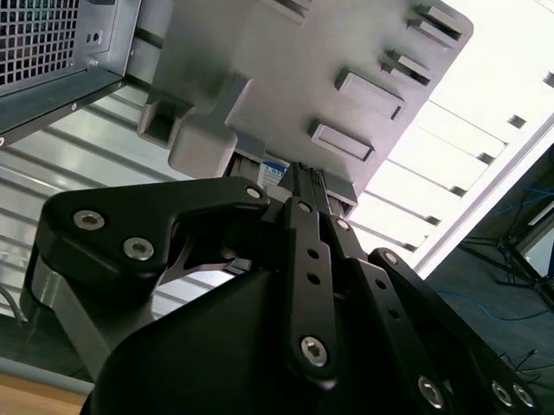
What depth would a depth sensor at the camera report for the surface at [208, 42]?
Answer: Somewhere near 27.5 cm.
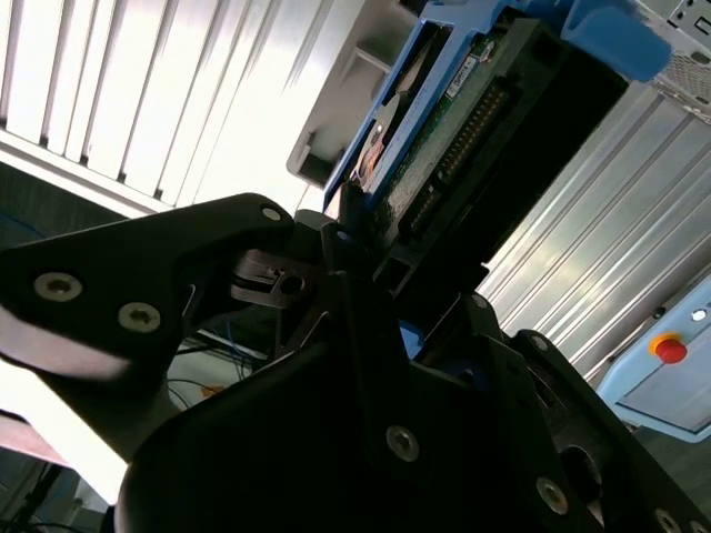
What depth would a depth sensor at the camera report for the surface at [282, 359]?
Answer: Somewhere near 8.1 cm.
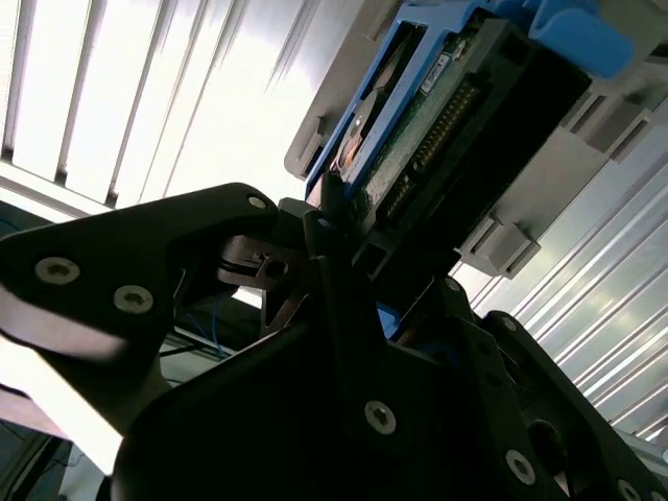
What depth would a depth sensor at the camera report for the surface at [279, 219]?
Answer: Somewhere near 11.7 cm.
